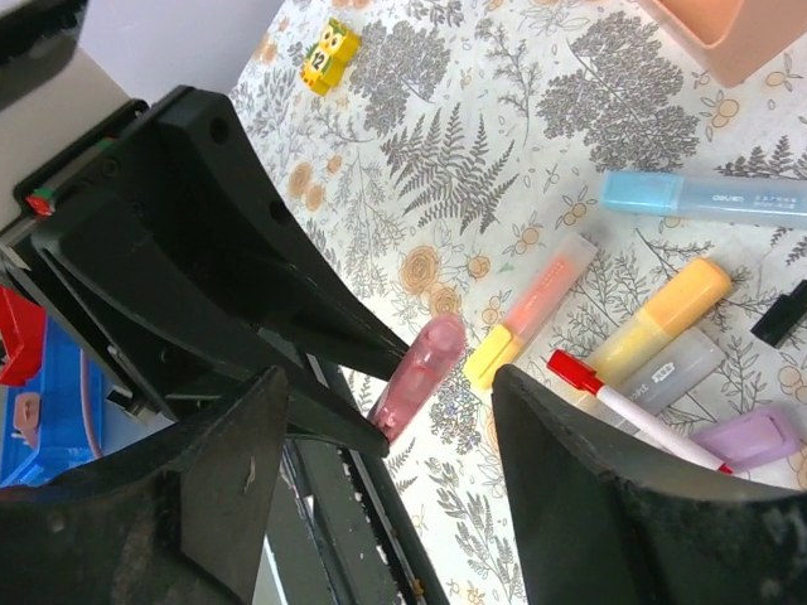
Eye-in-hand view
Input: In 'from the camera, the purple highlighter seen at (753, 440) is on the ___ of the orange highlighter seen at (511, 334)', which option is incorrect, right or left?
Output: Left.
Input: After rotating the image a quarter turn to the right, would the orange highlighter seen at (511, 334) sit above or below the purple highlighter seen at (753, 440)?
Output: Above.
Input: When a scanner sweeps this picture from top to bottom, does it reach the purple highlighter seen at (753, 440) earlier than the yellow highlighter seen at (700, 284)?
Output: No.
